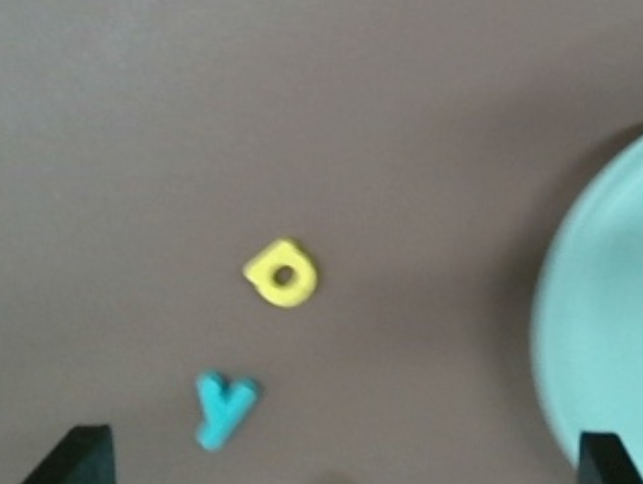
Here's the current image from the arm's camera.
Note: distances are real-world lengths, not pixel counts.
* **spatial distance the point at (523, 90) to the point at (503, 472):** 173 mm
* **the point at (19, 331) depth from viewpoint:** 367 mm
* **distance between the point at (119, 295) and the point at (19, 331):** 48 mm
